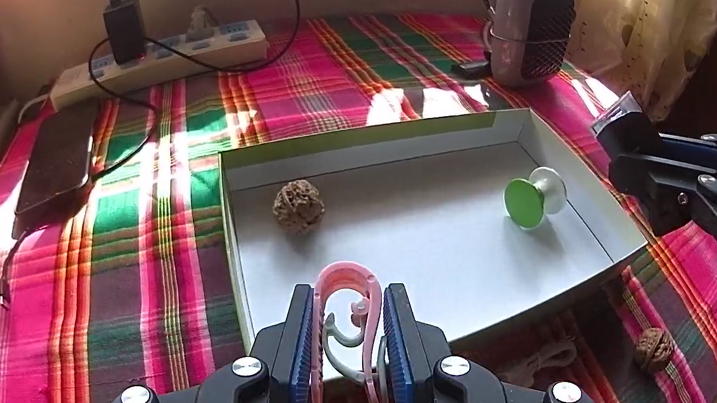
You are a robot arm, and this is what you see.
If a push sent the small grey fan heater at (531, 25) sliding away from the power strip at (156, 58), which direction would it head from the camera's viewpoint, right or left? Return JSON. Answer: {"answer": "right"}
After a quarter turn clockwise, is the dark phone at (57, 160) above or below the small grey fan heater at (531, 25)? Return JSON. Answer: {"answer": "above"}
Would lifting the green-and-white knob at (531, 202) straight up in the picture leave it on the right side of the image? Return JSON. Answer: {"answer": "yes"}
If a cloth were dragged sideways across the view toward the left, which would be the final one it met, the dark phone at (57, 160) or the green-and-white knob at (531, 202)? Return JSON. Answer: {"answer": "the dark phone"}
